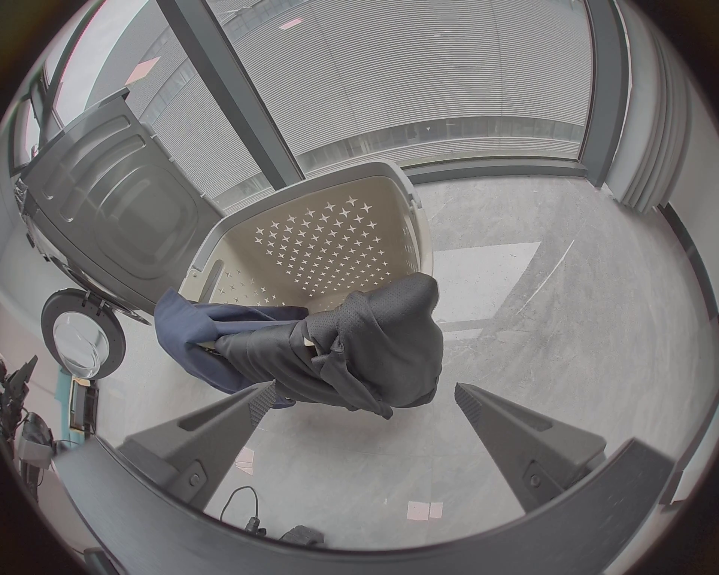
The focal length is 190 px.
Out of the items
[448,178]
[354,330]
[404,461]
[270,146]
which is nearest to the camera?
[354,330]

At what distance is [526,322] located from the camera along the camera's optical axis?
15.11 inches

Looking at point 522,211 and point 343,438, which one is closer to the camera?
point 343,438

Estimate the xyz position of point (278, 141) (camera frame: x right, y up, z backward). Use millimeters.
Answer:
(-341, 609, -662)

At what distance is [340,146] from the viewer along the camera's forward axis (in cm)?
72.9

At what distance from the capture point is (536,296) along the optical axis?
402 mm

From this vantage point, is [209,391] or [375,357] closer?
[375,357]

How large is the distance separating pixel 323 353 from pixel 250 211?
320mm

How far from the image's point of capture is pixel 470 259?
521 mm

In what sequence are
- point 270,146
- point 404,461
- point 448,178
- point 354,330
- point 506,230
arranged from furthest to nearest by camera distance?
1. point 448,178
2. point 270,146
3. point 506,230
4. point 404,461
5. point 354,330

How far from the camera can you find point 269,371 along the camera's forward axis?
200 millimetres

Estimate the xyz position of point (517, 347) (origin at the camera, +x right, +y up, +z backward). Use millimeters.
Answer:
(367, -143, -365)

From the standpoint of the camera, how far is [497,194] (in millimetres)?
622

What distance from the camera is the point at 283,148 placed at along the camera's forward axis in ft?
2.283

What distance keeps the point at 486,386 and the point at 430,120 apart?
917 millimetres

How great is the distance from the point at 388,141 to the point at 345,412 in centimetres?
96.9

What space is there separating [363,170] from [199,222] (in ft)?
1.778

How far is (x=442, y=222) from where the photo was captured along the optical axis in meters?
0.626

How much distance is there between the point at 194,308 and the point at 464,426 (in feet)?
1.764

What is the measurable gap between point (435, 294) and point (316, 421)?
46.5 cm

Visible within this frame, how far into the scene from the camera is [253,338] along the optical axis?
19.2cm

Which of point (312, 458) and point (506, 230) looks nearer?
point (312, 458)

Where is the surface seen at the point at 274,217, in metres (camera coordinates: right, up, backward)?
(-0.162, 0.132, -0.342)
